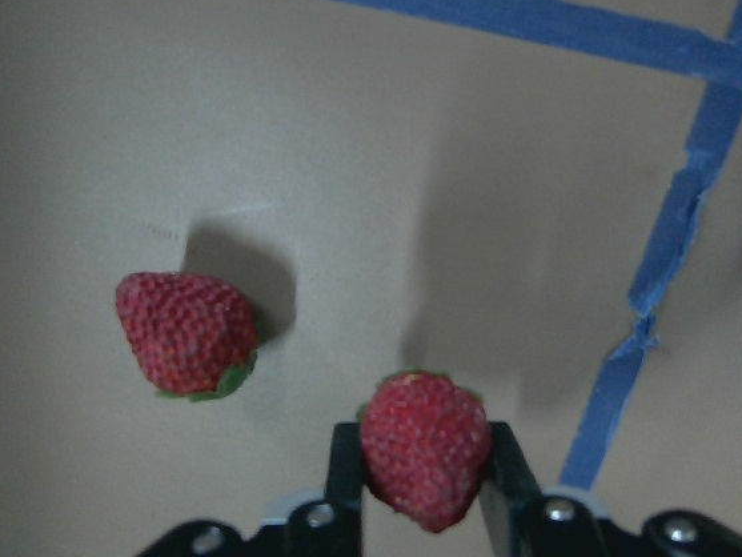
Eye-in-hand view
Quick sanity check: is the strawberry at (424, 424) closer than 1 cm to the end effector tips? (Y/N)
N

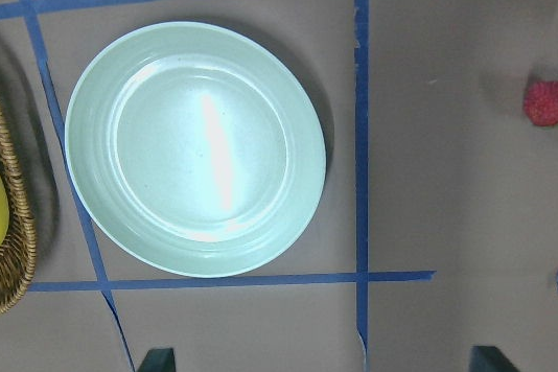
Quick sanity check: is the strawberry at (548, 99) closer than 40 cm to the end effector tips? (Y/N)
Y

